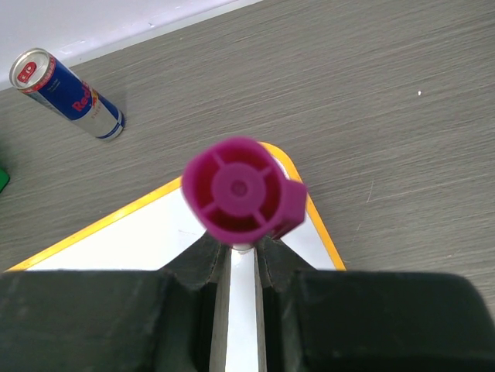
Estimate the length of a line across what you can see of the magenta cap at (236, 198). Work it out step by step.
Real span: about 2.1 cm
Edges: (203, 223), (279, 167)
Apparent span = sqrt((279 - 203)^2 + (223 - 167)^2) = 94 px
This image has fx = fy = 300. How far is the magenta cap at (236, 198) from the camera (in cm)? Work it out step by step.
Depth = focal length * real span / apparent span = 300 * 2.1 / 94 = 6.7 cm
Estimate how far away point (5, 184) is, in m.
0.455
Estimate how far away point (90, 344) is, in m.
0.030
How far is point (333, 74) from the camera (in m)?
0.378
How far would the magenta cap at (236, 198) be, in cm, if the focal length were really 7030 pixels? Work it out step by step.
Depth = focal length * real span / apparent span = 7030 * 2.1 / 94 = 157.1 cm
